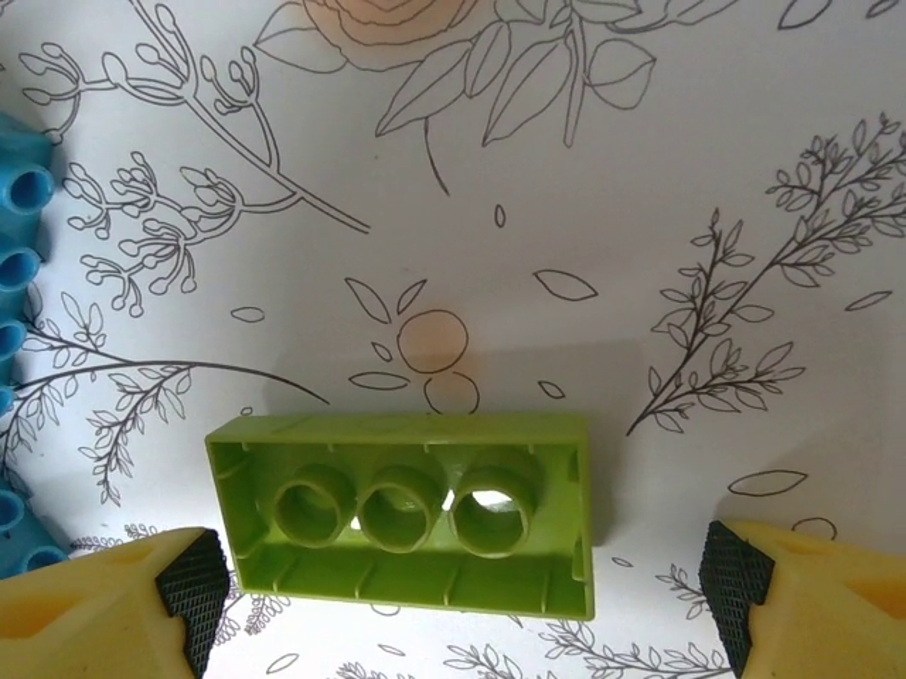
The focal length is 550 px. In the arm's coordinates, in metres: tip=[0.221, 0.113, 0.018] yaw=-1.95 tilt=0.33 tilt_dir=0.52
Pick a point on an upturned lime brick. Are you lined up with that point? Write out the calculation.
Upturned lime brick: at (404, 512)
Where the gripper would land: (464, 549)
Error right in the image ≈ -0.011 m
Error up in the image ≈ 0.004 m
Image right, in the arm's axes = (cos(yaw), sin(yaw)) = (cos(-1.95), sin(-1.95)) = (-0.370, -0.929)
Image up, in the arm's axes = (-sin(yaw), cos(yaw)) = (0.929, -0.370)
Move = error right · image right + error up · image up = -0.011 · (-0.370, -0.929) + 0.004 · (0.929, -0.370) = (0.008, 0.009) m
Goal = tip + move = (0.221, 0.113) + (0.008, 0.009) = (0.229, 0.122) m
Length of the move = √(0.008² + 0.009²) = 0.012 m
Lined up (within 0.02 m)? 0.012 < 0.02, so yes
